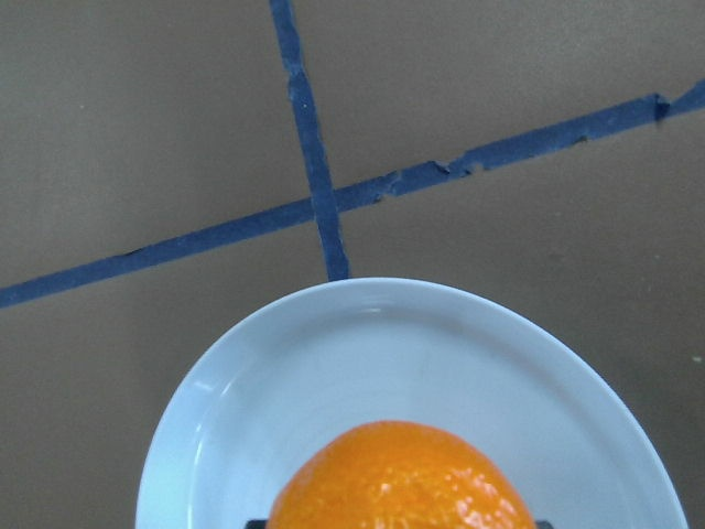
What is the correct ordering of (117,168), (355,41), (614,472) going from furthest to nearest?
(117,168)
(355,41)
(614,472)

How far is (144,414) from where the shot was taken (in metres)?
0.225

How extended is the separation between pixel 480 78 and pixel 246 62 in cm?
10.4

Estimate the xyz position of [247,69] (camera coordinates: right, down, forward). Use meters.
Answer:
(-0.047, -0.086, 0.227)

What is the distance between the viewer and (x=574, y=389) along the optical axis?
0.162 metres

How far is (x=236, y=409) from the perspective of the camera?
204 millimetres

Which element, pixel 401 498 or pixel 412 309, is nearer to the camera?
pixel 401 498

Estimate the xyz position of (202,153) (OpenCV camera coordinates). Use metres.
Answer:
(-0.068, -0.049, 0.230)

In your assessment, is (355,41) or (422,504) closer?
(422,504)

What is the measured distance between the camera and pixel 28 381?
24.6 centimetres

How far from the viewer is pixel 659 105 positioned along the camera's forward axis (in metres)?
0.177

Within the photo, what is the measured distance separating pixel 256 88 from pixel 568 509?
0.203 metres

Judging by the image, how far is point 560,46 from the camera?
18.9 centimetres

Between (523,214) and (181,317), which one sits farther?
(181,317)

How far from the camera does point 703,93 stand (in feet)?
0.569

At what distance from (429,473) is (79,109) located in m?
0.239

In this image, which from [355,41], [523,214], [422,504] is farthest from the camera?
[355,41]

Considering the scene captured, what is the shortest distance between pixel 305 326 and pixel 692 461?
0.137m

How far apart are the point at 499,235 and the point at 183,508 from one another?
16.4cm

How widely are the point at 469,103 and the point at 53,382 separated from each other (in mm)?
227

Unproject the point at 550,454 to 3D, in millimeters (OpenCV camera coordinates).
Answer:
(66, 64, 169)

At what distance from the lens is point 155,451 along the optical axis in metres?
0.199

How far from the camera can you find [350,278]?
204 millimetres
